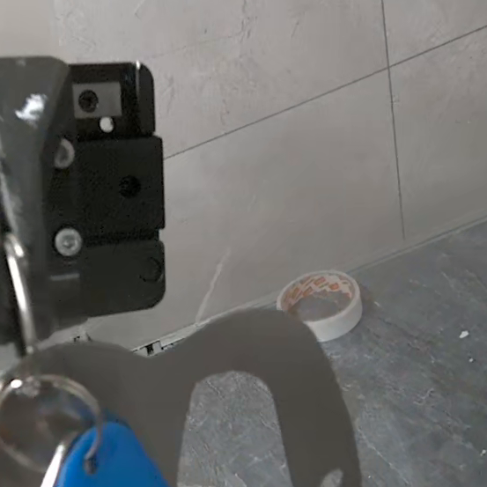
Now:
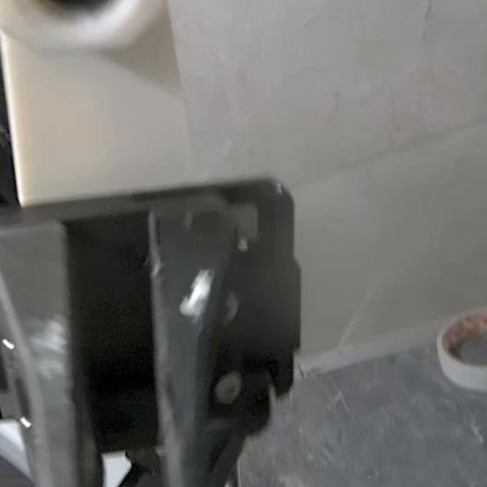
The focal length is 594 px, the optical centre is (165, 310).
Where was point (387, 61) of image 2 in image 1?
[213, 49]
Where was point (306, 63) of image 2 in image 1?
[139, 51]
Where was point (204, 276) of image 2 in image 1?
moved
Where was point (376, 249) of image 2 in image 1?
[220, 226]
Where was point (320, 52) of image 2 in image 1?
[151, 40]
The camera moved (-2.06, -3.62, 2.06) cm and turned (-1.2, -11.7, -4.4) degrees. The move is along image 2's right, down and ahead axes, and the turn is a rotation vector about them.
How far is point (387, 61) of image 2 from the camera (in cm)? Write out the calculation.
Same point in image 1: (213, 49)
Lens distortion: small, but non-square pixels can throw off triangulation
Depth by eye ≈ 58.5 cm
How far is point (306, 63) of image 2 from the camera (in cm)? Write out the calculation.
Same point in image 1: (139, 51)
Lens distortion: small, but non-square pixels can throw off triangulation
Depth by eye ≈ 59.0 cm
